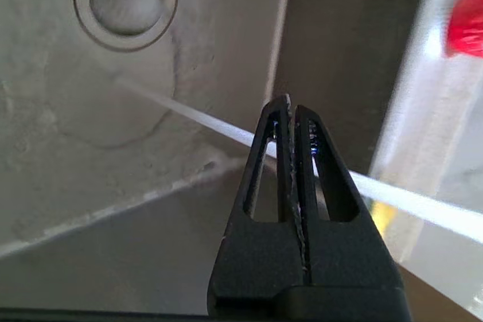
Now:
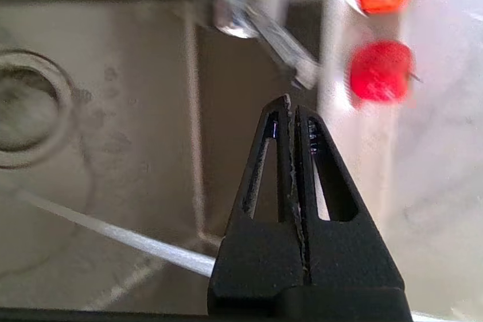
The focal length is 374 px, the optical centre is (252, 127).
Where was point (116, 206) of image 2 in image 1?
[193, 107]
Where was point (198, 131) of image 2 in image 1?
[277, 54]
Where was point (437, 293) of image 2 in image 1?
[477, 257]
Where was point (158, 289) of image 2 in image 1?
[213, 192]
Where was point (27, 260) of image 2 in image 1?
[115, 136]
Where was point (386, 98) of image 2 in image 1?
[481, 52]
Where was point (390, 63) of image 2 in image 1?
out of view
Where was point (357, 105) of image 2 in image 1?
[447, 53]
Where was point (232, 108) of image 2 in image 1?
[316, 36]
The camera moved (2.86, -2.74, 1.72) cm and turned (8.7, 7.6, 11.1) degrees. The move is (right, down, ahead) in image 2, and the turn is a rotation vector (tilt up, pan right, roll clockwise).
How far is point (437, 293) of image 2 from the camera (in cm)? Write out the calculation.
In image 1: (477, 257)
Lens distortion: small
Without the rotation = (477, 257) rotated by (-8.7, -7.6, -11.1) degrees = (450, 270)
Shift in y = 270 − 293 = -23 px
Pixels from centre = 270 − 127 = 143 px
Depth = (focal length × move down − pixels from centre × move ahead) ÷ shift = (374 × (-2.74) − 143 × 1.72) ÷ (-23) = (-1024.76 − 245.96) ÷ (-23) = -1270.72 ÷ (-23) = 55.2 cm
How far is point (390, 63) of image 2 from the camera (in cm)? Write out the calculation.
In image 1: out of view, so can't triangulate
Estimated depth ≈ 44.1 cm
